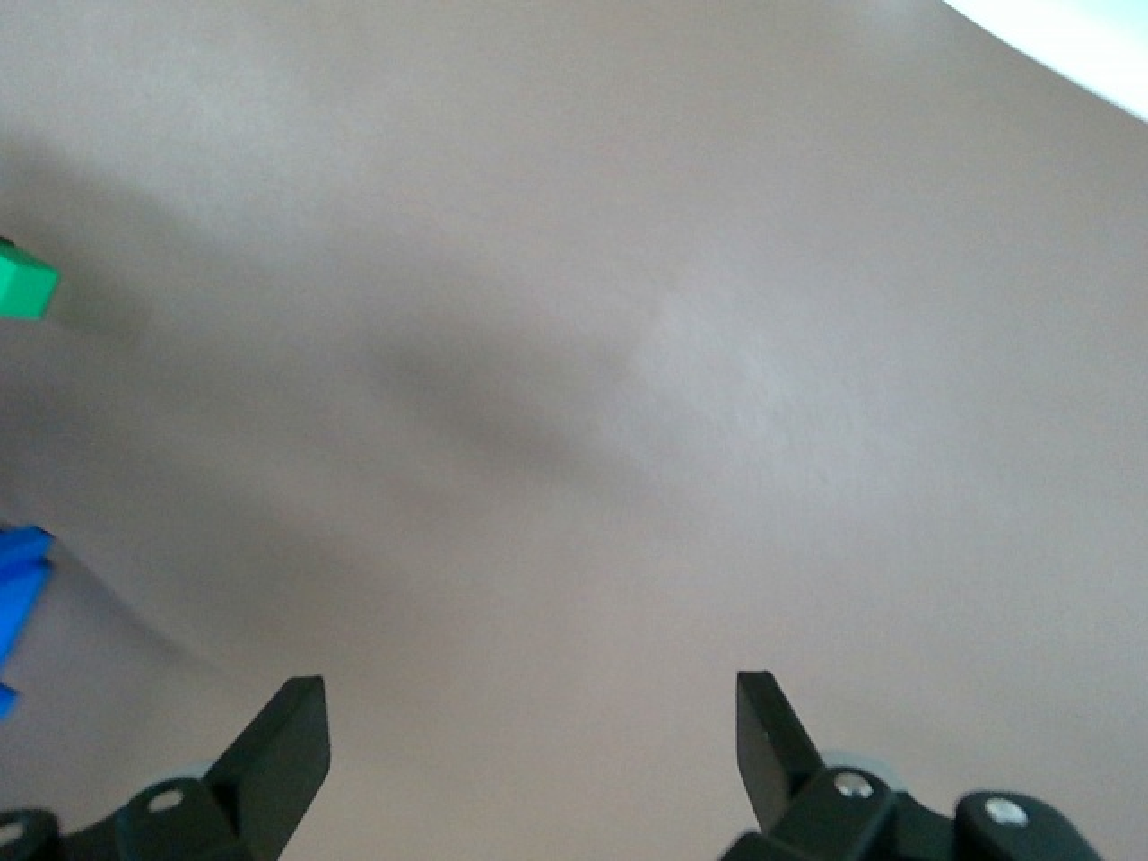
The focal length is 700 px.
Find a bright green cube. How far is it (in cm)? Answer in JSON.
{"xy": [29, 278], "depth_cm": 43.4}
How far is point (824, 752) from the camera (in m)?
0.451
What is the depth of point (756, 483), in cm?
43.4
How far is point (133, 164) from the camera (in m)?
0.437
